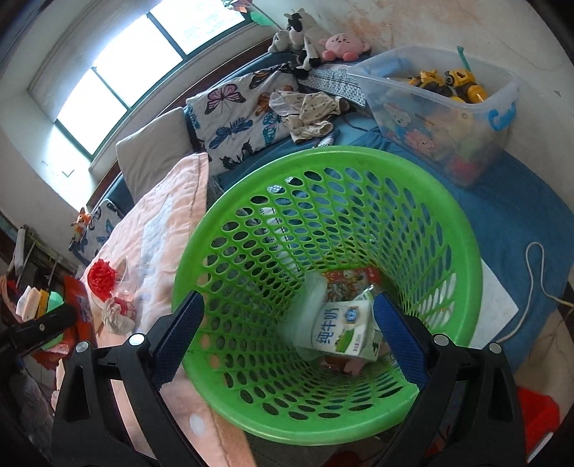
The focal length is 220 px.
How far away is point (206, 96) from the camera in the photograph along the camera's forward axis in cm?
92.3

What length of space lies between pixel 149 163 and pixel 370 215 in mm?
1183

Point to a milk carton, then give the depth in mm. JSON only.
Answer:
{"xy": [344, 331], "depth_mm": 226}

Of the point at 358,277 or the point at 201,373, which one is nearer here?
the point at 201,373

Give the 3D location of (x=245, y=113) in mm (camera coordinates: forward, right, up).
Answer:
(962, -213, 579)

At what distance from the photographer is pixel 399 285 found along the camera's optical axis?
0.29m

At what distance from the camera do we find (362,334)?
0.688 ft

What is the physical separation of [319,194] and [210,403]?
24.8cm

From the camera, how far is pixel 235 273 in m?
0.27

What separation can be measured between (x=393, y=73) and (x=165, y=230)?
77.9cm

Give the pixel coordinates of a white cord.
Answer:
(542, 263)

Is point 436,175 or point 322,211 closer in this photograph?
point 322,211

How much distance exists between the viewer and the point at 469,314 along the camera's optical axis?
3.82 inches

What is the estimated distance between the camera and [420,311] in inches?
7.95

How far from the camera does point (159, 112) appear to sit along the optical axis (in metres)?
1.44

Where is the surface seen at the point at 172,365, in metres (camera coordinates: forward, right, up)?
(0.070, -0.048, -0.055)

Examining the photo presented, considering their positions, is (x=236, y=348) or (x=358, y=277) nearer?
(x=236, y=348)

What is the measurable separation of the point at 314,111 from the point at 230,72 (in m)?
0.83

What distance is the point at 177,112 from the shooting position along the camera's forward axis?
95.3cm

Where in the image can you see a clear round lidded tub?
[309, 305]
